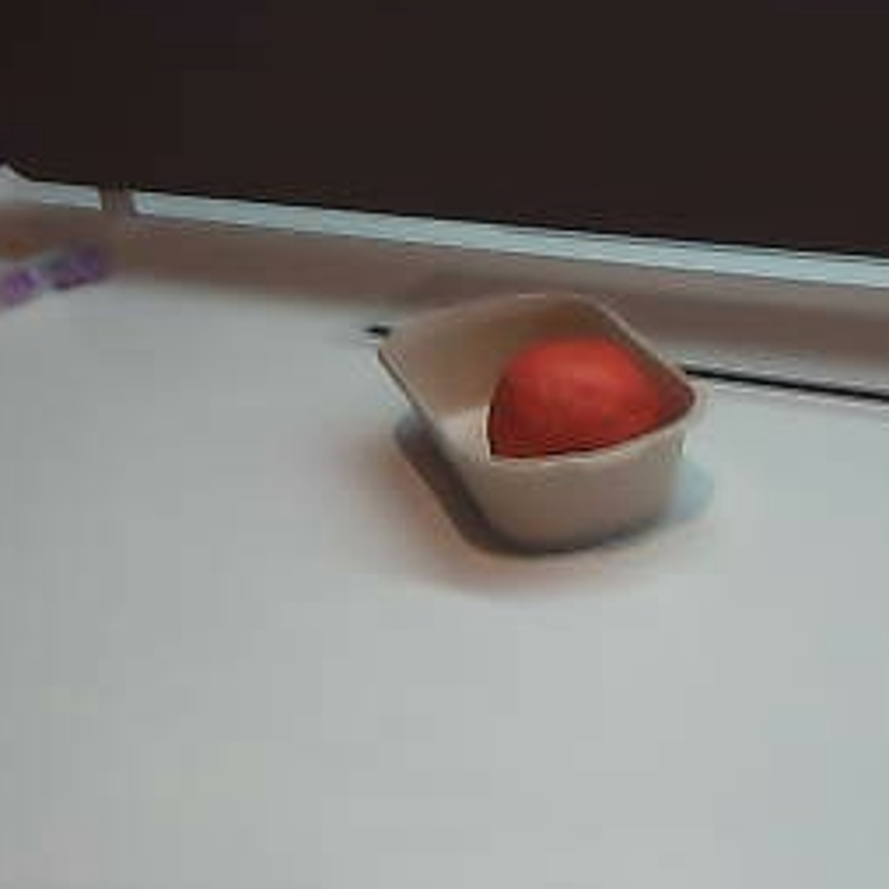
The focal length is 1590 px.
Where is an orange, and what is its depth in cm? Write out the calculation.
Position in the image: (582, 393)
Edge pixels: (495, 395), (691, 395)
Size in the image = 691 − 495 = 196 px
True size ≈ 8.3 cm
Distance from the camera = focal length × true size / size in the image = 1590 × 8.3 / 196 = 67.3 cm
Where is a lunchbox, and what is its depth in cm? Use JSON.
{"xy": [561, 505], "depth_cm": 63.6}
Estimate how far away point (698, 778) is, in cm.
52.2
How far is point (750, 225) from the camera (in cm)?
87.6
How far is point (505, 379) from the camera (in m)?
0.657
